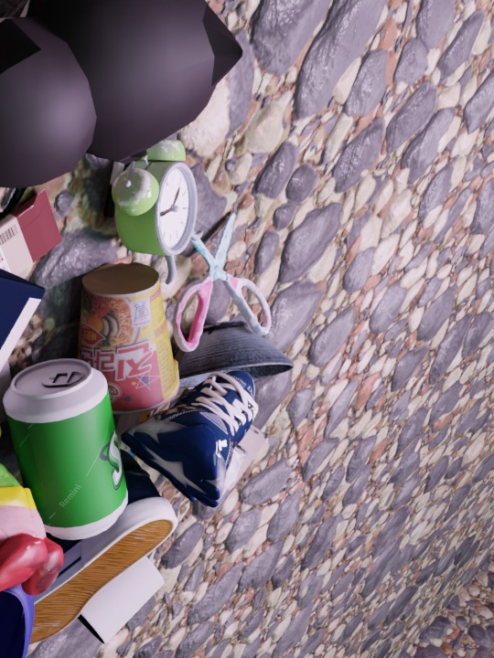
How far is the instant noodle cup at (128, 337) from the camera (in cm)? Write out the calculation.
Edge pixels: (109, 264), (140, 411)
Actual size: about 13.6 cm
Size in pixels = sqrt((140 - 109)^2 + (411 - 264)^2) = 150 px
Focal length: about 840 px
Distance from the camera = focal length * actual size / size in pixels = 840 * 13.6 / 150 = 76.2 cm
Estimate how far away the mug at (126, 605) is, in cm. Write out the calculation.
Edge pixels: (90, 630), (154, 565)
Actual size: about 10.8 cm
Size in pixels = sqrt((154 - 90)^2 + (630 - 565)^2) = 91 px
Distance from the camera = focal length * actual size / size in pixels = 840 * 10.8 / 91 = 99.7 cm
